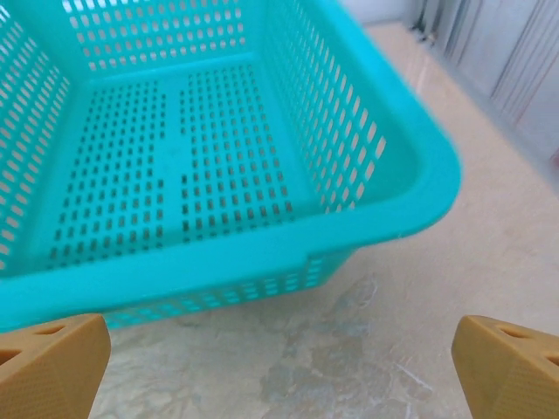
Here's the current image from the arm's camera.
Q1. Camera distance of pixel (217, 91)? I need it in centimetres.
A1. About 33.8 cm.

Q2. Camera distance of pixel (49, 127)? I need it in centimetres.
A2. About 29.1 cm.

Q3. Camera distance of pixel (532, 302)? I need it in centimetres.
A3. About 19.7 cm.

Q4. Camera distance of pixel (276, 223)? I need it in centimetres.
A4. About 23.7 cm.

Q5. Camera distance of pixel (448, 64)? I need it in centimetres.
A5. About 43.0 cm.

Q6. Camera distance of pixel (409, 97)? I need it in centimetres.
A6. About 14.9 cm.

